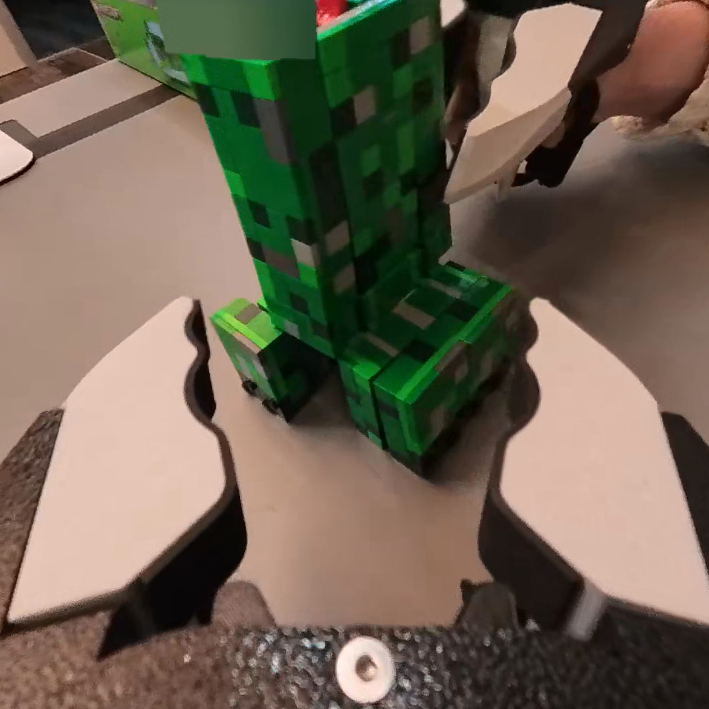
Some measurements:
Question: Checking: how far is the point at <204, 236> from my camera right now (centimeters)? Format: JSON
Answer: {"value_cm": 31.9}

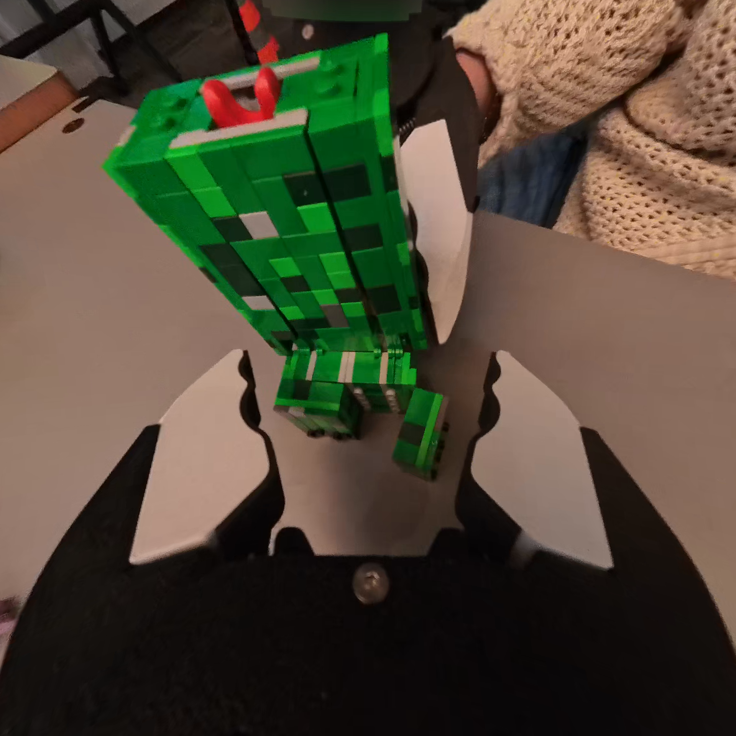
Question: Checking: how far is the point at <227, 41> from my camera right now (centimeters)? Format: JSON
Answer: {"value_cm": 230.0}

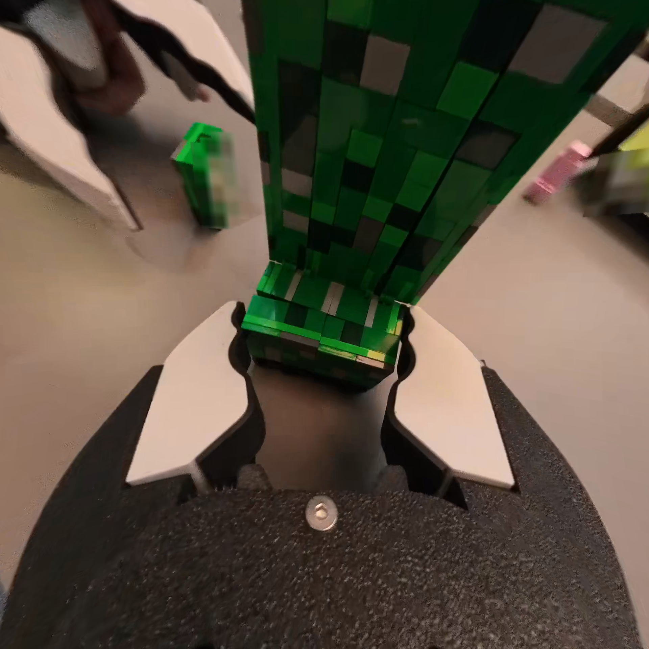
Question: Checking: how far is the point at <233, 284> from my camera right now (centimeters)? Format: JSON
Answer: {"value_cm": 17.0}

